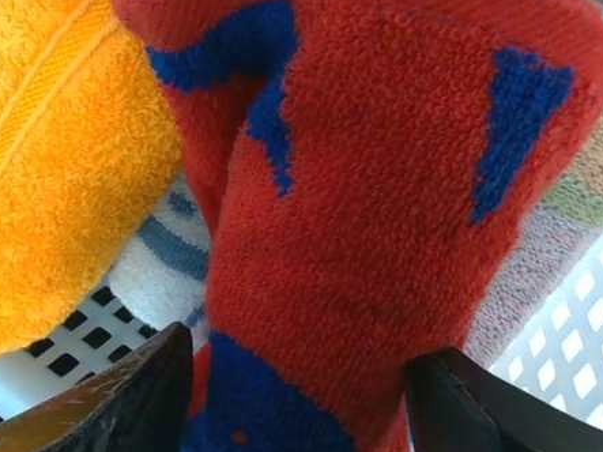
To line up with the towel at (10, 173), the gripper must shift left.
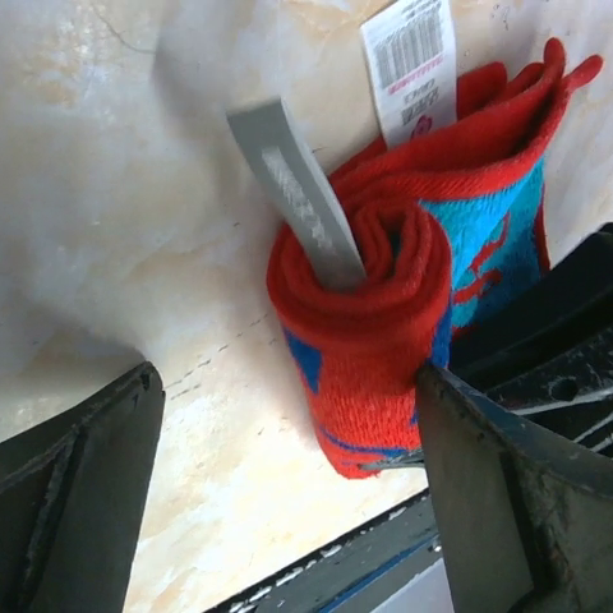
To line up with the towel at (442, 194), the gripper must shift right.
